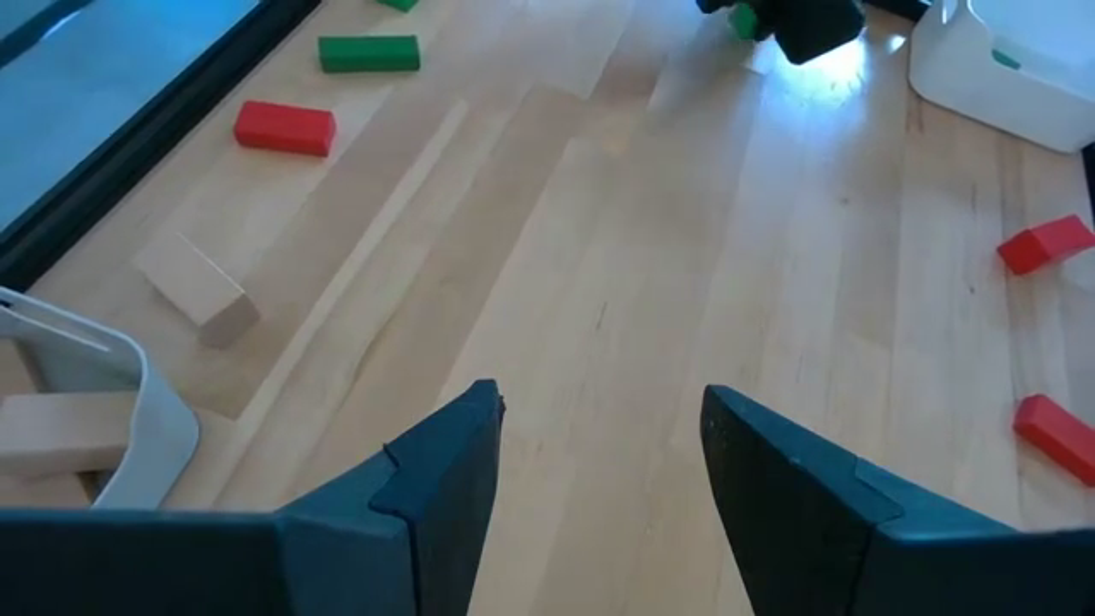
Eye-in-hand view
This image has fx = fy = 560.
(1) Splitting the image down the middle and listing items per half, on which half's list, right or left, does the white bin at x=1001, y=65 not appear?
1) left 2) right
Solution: 1) left
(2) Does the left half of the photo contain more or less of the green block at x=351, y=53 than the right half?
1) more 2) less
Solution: 1) more
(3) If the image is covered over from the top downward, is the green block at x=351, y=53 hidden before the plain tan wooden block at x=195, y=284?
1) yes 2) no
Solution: 1) yes
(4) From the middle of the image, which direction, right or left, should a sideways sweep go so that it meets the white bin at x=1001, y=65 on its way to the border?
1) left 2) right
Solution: 2) right
